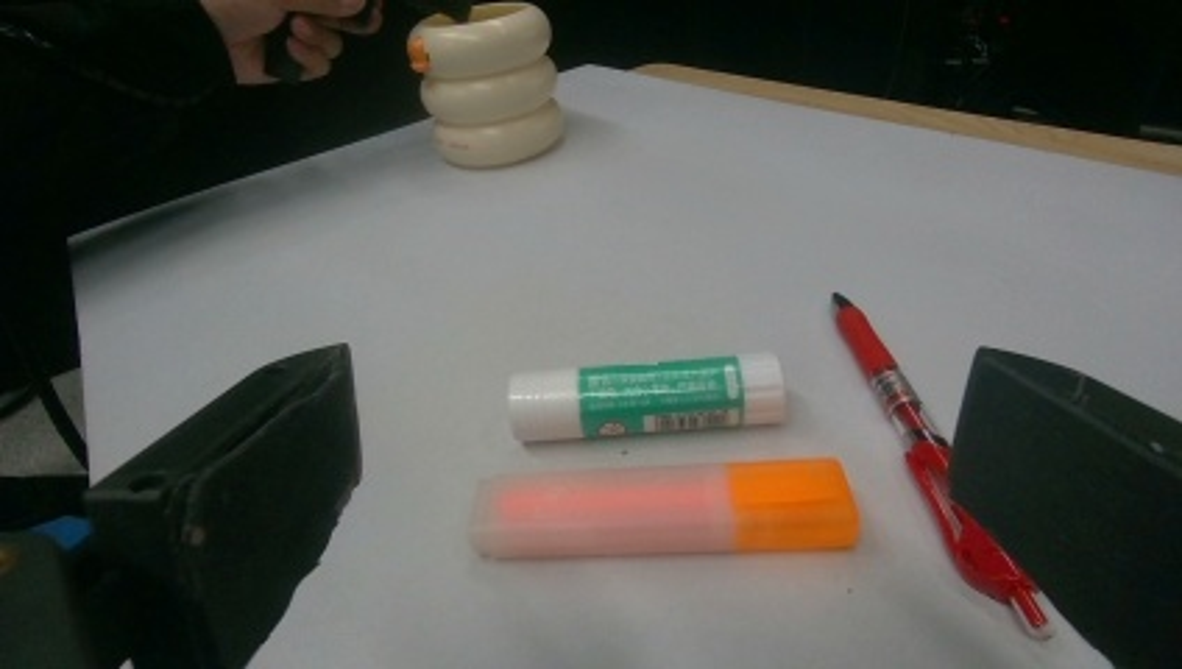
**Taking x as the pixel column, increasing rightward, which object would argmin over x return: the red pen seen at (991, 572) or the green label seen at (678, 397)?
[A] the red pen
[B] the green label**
B

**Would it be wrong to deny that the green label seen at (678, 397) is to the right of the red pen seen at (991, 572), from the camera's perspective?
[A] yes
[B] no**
B

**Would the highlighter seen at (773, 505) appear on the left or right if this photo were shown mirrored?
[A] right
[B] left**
B

